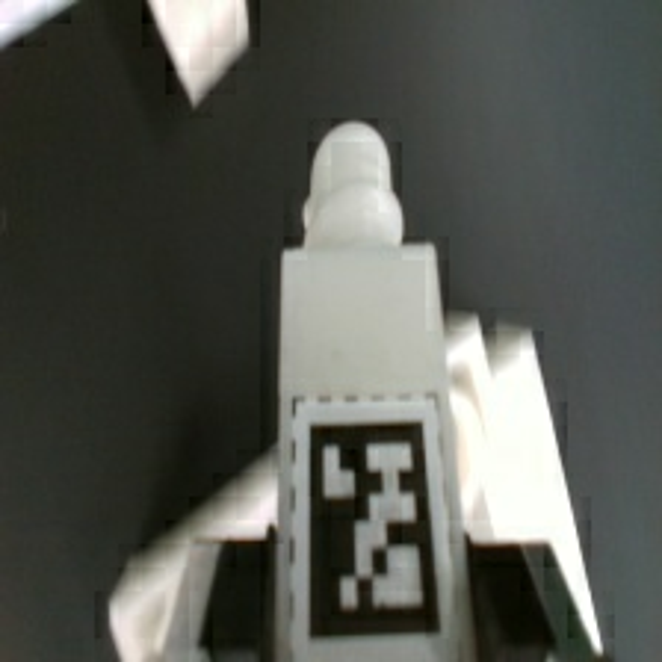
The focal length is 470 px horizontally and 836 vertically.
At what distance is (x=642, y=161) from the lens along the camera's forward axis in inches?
9.20

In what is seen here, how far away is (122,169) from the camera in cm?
20.4

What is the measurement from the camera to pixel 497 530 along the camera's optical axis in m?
0.202

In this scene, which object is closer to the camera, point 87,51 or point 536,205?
point 87,51

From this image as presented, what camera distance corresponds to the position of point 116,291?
0.205m

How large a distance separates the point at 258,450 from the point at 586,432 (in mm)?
162

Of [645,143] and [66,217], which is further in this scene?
[645,143]

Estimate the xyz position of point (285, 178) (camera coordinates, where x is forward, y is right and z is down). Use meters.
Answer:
(0.212, -0.023, -0.038)

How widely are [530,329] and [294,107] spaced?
0.128 m

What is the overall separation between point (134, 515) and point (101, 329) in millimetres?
49

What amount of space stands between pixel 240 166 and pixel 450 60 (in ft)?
0.334

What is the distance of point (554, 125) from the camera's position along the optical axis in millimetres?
227

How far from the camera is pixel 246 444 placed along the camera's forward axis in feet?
0.702

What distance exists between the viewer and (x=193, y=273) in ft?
0.685

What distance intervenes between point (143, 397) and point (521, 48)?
198 mm

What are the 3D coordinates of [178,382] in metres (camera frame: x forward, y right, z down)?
(0.209, -0.070, 0.014)

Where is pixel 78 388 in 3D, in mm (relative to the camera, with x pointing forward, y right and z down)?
(205, -112, 15)

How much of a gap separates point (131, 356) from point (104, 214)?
0.036 m

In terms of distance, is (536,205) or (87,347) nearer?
(87,347)

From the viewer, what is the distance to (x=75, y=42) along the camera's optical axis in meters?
0.200

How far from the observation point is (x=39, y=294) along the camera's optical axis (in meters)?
0.201
